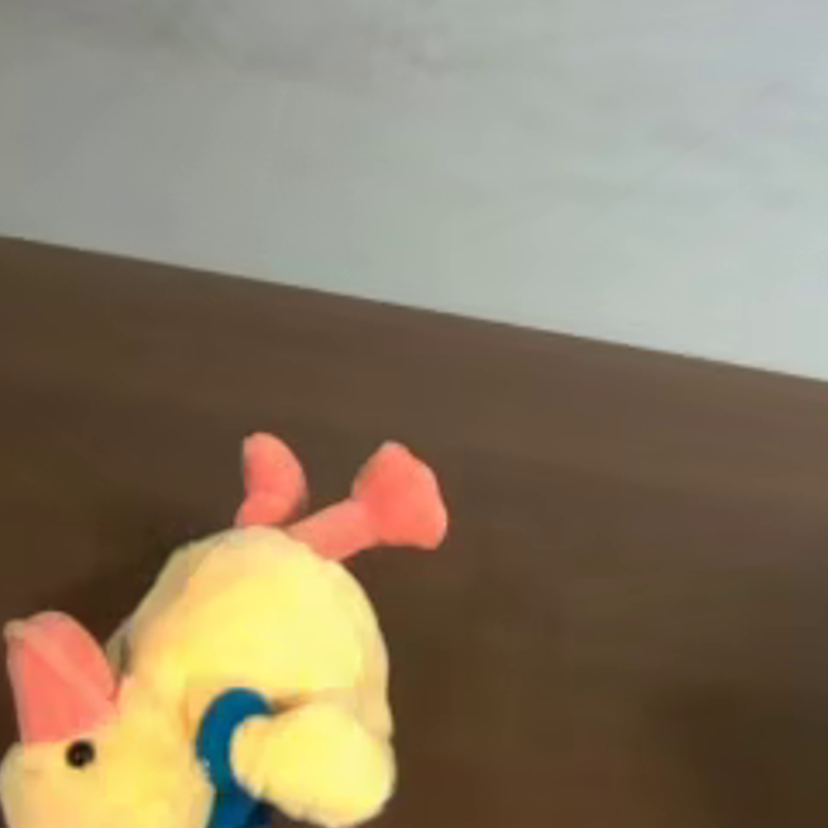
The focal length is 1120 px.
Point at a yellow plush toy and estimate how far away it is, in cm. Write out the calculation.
Pixel: (197, 726)
Opposite edges: (8, 659), (386, 705)
Apparent span = sqrt((386 - 8)^2 + (705 - 659)^2) = 381 px
Physical span ≈ 9.5 cm
Depth = focal length * physical span / apparent span = 1120 * 9.5 / 381 = 27.9 cm
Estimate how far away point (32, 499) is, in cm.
40.8
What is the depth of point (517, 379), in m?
0.560
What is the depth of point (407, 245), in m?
0.599
